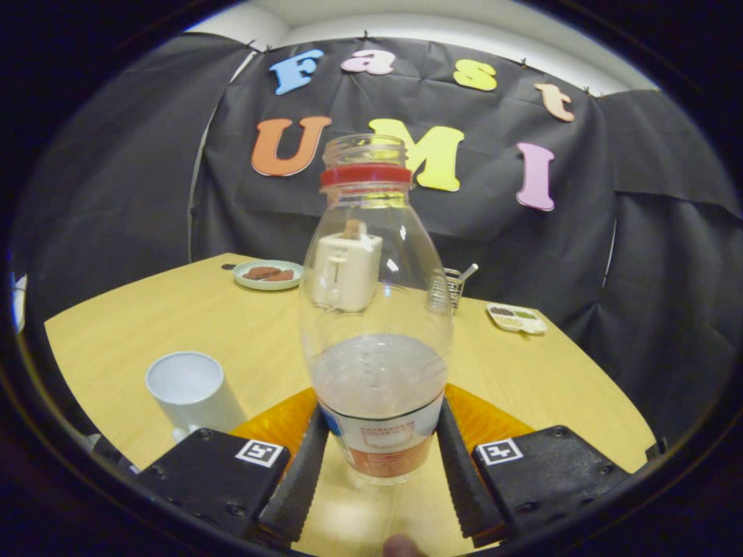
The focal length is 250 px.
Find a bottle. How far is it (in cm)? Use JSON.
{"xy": [377, 324], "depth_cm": 8.6}
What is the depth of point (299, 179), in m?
0.832
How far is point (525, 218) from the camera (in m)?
0.753
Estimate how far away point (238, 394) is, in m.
0.240
